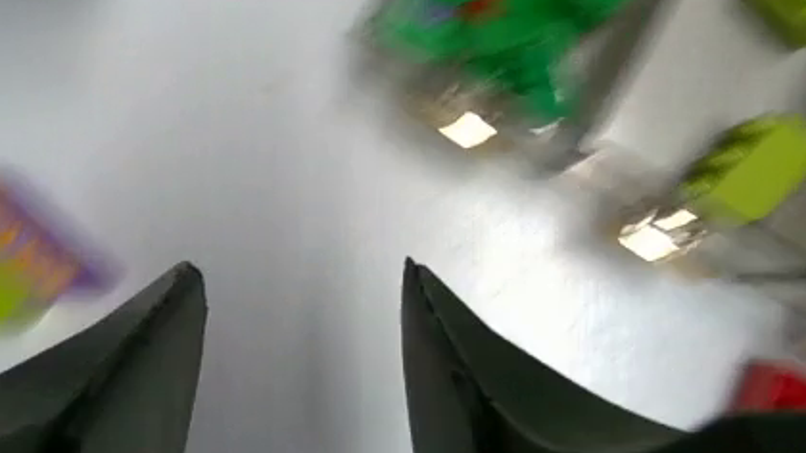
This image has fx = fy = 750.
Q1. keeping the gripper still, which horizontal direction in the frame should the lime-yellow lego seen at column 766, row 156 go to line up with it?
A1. left

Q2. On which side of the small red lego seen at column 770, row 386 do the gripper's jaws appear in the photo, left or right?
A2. left

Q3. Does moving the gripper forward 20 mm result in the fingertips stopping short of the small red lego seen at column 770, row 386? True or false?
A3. True.

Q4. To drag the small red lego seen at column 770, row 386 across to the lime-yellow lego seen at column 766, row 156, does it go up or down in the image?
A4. up

